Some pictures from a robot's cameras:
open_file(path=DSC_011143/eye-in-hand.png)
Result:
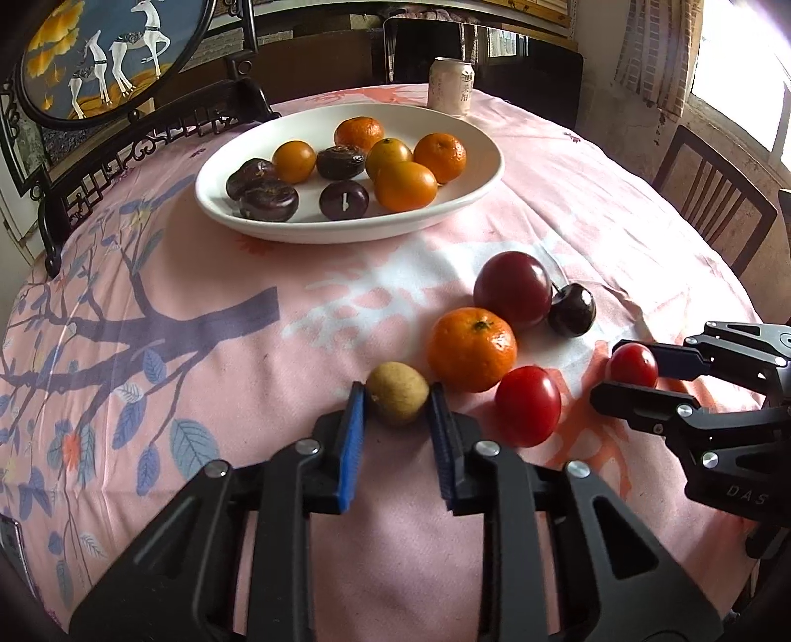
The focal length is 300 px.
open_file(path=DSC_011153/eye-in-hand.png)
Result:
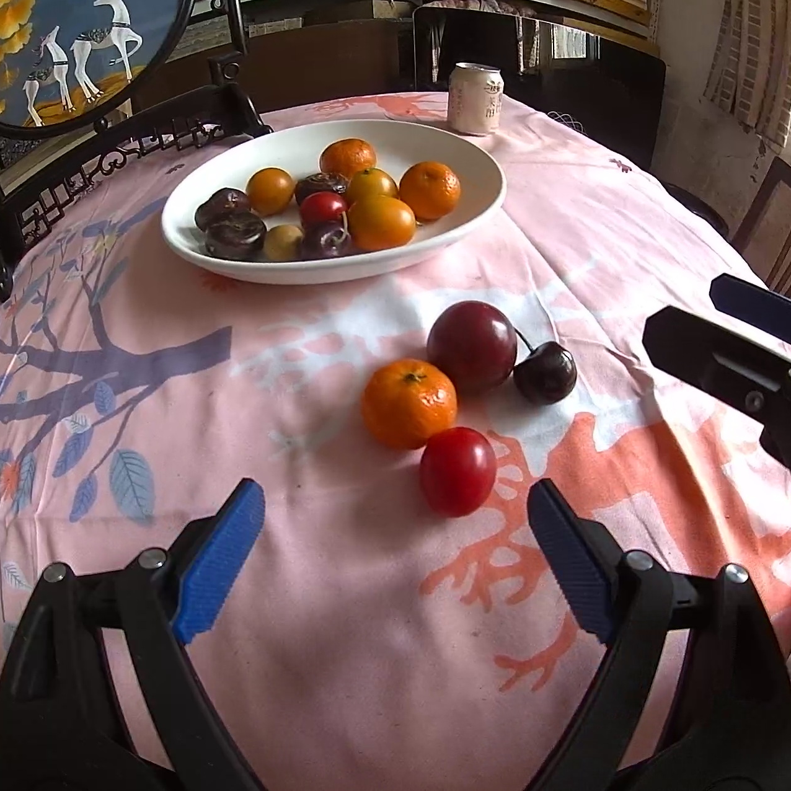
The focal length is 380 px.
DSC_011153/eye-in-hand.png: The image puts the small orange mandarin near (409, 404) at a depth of 139 millimetres.
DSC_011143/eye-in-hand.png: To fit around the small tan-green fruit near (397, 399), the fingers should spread 23 millimetres.
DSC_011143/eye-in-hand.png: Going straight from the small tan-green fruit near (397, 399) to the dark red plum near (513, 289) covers 71 millimetres.
